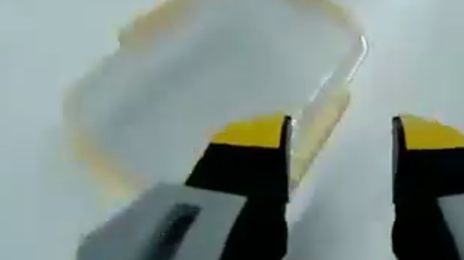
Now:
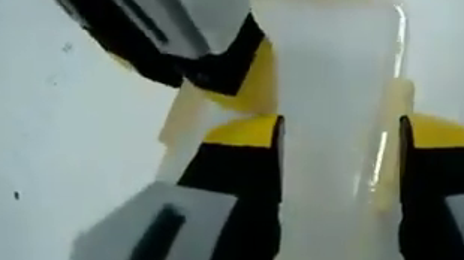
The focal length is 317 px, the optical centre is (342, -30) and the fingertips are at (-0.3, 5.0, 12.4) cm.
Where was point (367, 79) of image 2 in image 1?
[311, 77]
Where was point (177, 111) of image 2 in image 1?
[148, 21]
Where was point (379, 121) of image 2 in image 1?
[308, 118]
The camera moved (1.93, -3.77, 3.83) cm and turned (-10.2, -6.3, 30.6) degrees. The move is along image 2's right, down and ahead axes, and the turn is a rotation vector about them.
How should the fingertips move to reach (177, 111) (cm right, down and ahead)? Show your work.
Same point in image 1: (148, 21)
Lens distortion: significant, but it mostly cancels in the depth
With the camera's turn undone = (148, 21) rotated by (10.2, 6.3, -30.6) degrees = (231, 40)
Disparity in y = 40 - 111 = -71 px
Pixels from centre = 40 - (-30) = 70 px
Depth = (focal length * move down - pixels from centre * move ahead) / disparity = (317 * (-3.77) - 70 * 3.83) / (-71) = (-1195.09 - 268.1) / (-71) = -1463.19 / (-71) = 20.6 cm
Right of the camera: about -12.9 cm
Down from the camera: about 11.0 cm
From the fingertips = (right, down, depth) - fingertips = (-12.9, 11.0, 20.6) - (-0.3, 5.0, 12.4) = (-12.6, 6.0, 8.2) cm
Between the fingers? no
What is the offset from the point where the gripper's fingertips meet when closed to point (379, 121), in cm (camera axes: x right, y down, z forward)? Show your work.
Same point in image 1: (308, 118)
Lens distortion: significant, but it mostly cancels in the depth
With the camera's turn undone = (308, 118) rotated by (10.2, 6.3, -30.6) degrees = (404, 45)
Disparity in y = 45 - 121 = -76 px
Pixels from centre = 45 - (-30) = 75 px
Depth = (focal length * move down - pixels from centre * move ahead) / disparity = (317 * (-3.77) - 75 * 3.83) / (-76) = (-1195.09 - 287.25) / (-76) = -1482.34 / (-76) = 19.5 cm
Right of the camera: about 2.5 cm
Down from the camera: about 10.2 cm
From the fingertips = (right, down, depth) - fingertips = (2.5, 10.2, 19.5) - (-0.3, 5.0, 12.4) = (2.8, 5.2, 7.1) cm
Between the fingers? no
